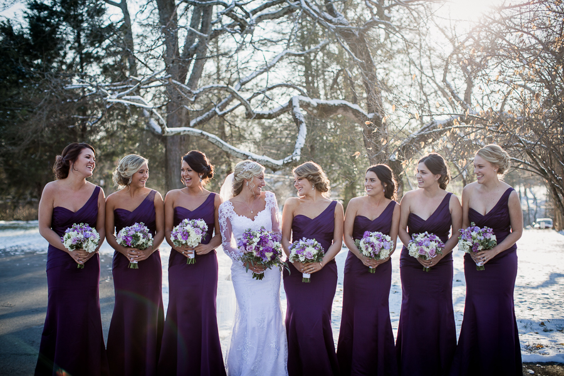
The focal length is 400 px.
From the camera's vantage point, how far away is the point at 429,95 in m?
9.05

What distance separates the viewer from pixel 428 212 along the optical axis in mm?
4543

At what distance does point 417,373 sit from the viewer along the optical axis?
4.25 m

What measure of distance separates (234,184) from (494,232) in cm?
299

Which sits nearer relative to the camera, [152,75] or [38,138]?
[152,75]

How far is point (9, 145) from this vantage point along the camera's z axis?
18.1 meters

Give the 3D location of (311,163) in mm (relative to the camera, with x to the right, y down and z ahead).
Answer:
(337, -279, 4594)

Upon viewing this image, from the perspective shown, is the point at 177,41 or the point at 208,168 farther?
the point at 177,41

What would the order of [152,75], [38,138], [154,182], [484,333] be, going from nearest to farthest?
[484,333]
[152,75]
[38,138]
[154,182]

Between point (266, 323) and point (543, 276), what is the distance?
28.6 feet

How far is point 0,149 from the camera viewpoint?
17203 mm

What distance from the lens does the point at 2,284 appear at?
9.16 m

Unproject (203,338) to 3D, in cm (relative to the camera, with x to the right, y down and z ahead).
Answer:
(-83, 160, 420)

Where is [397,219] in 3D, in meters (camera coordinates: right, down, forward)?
(1.33, 0.36, 4.57)

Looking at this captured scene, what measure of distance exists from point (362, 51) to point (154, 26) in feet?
20.3

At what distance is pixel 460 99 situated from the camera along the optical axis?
8156mm

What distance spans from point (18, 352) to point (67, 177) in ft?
8.52

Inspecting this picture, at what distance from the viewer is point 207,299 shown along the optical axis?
4.31 m

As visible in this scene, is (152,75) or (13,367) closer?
(13,367)

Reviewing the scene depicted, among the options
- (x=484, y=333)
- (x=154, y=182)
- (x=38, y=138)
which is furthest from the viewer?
(x=154, y=182)

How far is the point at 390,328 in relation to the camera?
4312 mm

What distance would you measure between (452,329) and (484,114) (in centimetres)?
363

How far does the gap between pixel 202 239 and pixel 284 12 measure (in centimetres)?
1083
